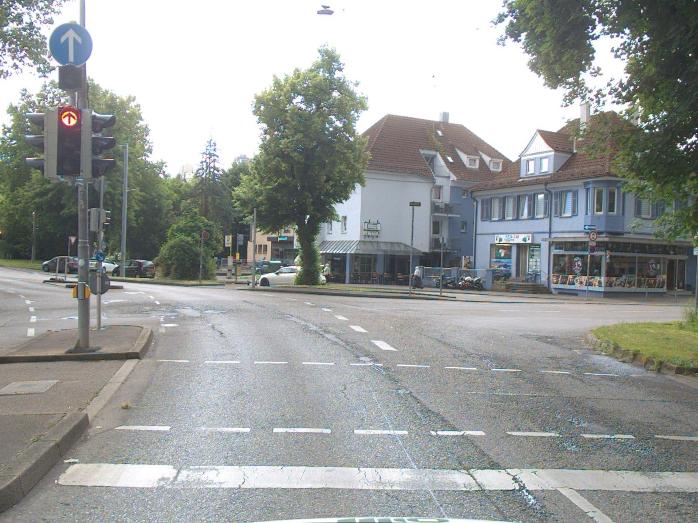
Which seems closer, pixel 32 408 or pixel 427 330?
pixel 32 408

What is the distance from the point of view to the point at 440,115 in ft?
219

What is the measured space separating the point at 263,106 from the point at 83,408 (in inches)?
1189

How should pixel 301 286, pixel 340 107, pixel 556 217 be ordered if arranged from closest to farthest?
pixel 340 107, pixel 301 286, pixel 556 217

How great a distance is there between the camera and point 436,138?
63.9m

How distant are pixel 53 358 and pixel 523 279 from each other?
140 ft

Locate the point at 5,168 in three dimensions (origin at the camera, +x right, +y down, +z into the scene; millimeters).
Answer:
(-38793, -10015, 80021)

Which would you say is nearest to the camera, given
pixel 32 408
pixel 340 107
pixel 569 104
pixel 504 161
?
pixel 32 408

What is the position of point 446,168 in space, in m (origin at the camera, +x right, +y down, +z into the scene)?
(8.50, -7.70, 61.01)

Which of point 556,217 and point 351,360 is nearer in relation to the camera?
point 351,360

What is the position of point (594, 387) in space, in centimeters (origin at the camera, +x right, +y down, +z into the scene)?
(316, 155, 905)

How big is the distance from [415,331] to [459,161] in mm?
48408

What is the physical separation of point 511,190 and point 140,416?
47.2 metres

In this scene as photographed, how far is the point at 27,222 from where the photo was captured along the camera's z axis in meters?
80.2

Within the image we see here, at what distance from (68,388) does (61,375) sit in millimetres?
957

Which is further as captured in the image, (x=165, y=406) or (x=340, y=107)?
(x=340, y=107)

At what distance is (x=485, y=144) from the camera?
2614 inches

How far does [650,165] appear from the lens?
1443 centimetres

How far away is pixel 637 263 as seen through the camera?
44252 mm

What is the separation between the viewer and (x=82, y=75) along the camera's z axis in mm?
9537

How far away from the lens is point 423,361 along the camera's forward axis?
10.9 m

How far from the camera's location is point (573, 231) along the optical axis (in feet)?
150

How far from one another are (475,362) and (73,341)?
6.50 m
